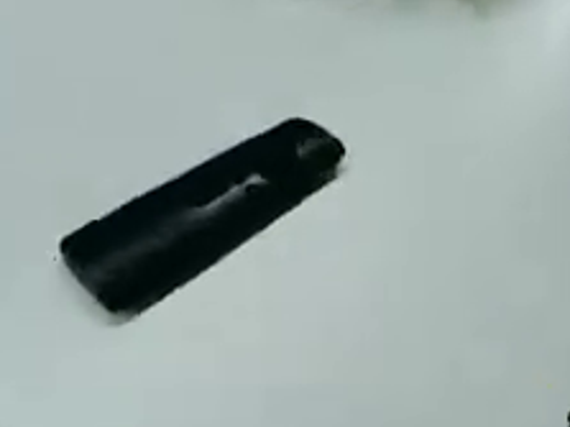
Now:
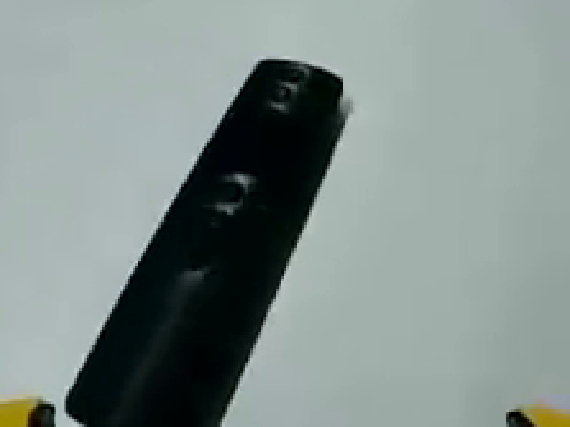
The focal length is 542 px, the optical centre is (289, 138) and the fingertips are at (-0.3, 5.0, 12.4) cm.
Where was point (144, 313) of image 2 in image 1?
[142, 219]
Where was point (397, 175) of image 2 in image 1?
[357, 226]
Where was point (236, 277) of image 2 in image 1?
[215, 226]
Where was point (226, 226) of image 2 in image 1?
[224, 195]
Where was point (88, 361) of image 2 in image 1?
[89, 225]
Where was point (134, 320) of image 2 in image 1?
[132, 221]
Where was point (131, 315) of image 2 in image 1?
[132, 217]
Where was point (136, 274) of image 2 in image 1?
[149, 194]
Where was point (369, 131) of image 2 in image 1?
[351, 193]
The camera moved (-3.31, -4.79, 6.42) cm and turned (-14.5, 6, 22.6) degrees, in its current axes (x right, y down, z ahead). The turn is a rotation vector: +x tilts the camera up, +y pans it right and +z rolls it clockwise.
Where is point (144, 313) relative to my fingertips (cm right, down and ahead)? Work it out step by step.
Same point in image 1: (142, 219)
Lens distortion: large, but it mostly cancels out here
With the camera's turn undone = (142, 219) rotated by (14.5, -6, -22.6) degrees = (100, 147)
Disparity in y = 147 - 313 = -166 px
Pixels from centre = 147 - 138 = 9 px
Depth = (focal length * move down - pixels from centre * move ahead) / disparity = (542 * (-4.79) - 9 * 6.42) / (-166) = (-2596.18 - 57.78) / (-166) = -2653.96 / (-166) = 16.0 cm
Right of the camera ~ -4.5 cm
Down from the camera ~ 5.5 cm
From the fingertips = (right, down, depth) - fingertips = (-4.5, 5.5, 16.0) - (-0.3, 5.0, 12.4) = (-4.2, 0.5, 3.6) cm
Would the fingertips close on that exact spot? no
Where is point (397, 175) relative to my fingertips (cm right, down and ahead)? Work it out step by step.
Same point in image 1: (357, 226)
Lens distortion: small
With the camera's turn undone = (357, 226) rotated by (14.5, -6, -22.6) degrees = (302, 70)
Disparity in y = 70 - 175 = -105 px
Pixels from centre = 70 - 138 = -68 px
Depth = (focal length * move down - pixels from centre * move ahead) / disparity = (542 * (-4.79) - (-68) * 6.42) / (-105) = (-2596.18 - (-436.56)) / (-105) = -2159.62 / (-105) = 20.6 cm
Right of the camera = (x - centre x) * depth / focal length = (397 - 289) * 20.6 / 542 = 4.1 cm
Down from the camera = (y - centre y) * depth / focal length = (175 - 138) * 20.6 / 542 = 1.4 cm
From the fingertips = (right, down, depth) - fingertips = (4.1, 1.4, 20.6) - (-0.3, 5.0, 12.4) = (4.4, -3.6, 8.2) cm
Would the fingertips close on that exact spot? no
